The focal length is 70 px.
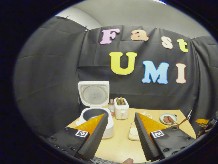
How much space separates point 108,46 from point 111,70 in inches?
7.88

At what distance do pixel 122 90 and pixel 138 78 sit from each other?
0.148 metres

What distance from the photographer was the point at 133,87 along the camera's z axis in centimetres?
46.6

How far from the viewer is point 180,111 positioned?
34.2cm

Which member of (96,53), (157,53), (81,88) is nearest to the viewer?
(81,88)

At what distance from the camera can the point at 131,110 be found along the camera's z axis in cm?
46.6

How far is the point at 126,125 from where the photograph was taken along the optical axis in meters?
0.327

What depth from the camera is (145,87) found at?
1.441 ft

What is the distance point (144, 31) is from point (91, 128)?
61.0cm

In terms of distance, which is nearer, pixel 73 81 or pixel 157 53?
pixel 157 53

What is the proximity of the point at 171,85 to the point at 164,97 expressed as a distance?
11.5 centimetres

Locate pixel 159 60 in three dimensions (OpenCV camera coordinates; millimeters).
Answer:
(321, -162, 370)

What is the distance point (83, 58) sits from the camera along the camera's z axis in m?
0.539

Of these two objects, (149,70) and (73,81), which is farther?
(73,81)

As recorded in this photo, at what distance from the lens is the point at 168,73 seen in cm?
36.4

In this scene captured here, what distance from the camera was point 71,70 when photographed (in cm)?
51.4

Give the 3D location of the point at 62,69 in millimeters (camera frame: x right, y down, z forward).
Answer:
(-337, -99, 435)
